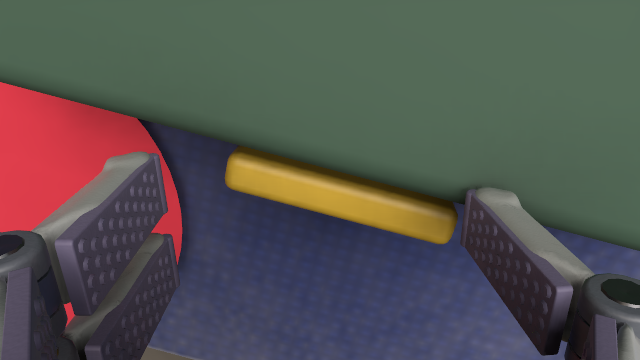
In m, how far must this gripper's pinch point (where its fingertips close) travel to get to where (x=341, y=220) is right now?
0.097

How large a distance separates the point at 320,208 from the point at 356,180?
0.015m

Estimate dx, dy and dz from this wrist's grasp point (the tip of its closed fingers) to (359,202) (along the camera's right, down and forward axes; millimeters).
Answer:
(13, -8, 24)

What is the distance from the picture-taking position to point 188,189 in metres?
0.231

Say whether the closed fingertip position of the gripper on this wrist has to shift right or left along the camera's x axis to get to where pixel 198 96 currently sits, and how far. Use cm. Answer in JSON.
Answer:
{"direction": "left", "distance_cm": 3.5}

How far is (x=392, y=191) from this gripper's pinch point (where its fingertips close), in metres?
0.037

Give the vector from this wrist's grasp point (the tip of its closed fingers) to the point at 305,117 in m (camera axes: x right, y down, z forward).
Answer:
(-0.004, -0.034, 0.005)

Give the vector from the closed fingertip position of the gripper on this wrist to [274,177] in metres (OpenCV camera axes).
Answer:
(-0.015, -0.017, 0.024)

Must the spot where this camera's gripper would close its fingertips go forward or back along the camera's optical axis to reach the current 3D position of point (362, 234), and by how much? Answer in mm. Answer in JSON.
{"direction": "forward", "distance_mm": 98}

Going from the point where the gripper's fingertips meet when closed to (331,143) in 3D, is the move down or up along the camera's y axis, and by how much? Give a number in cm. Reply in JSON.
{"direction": "up", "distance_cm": 2.7}

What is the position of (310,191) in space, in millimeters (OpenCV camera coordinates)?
(-3, 4, 156)

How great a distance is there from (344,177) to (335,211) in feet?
0.039

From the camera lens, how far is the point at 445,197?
14.6 centimetres

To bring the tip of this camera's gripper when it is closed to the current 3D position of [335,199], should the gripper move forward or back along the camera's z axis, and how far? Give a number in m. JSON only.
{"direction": "forward", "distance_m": 0.024}

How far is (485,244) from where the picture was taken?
0.413 feet

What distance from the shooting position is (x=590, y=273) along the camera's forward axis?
0.099 meters

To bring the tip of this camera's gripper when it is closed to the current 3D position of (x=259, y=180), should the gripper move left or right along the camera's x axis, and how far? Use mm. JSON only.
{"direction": "left", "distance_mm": 20}

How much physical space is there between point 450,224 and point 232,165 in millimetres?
74

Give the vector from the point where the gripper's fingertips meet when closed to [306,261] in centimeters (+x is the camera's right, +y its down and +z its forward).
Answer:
(-0.7, 2.5, 10.7)

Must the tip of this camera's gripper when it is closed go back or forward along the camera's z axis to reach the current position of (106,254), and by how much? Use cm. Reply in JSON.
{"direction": "back", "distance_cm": 2.9}
